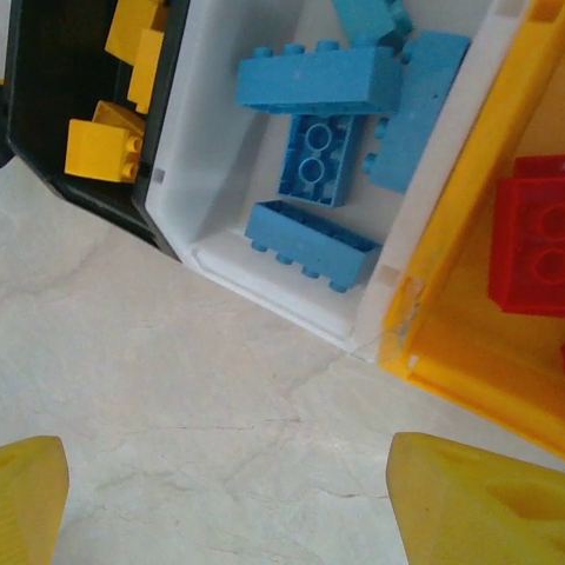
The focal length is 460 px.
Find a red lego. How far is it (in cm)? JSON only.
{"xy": [546, 223], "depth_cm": 16.4}
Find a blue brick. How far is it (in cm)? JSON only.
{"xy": [330, 252], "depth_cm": 22.2}
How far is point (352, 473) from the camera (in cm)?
27.7
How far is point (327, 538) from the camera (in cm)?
29.6
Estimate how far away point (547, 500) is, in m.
0.069
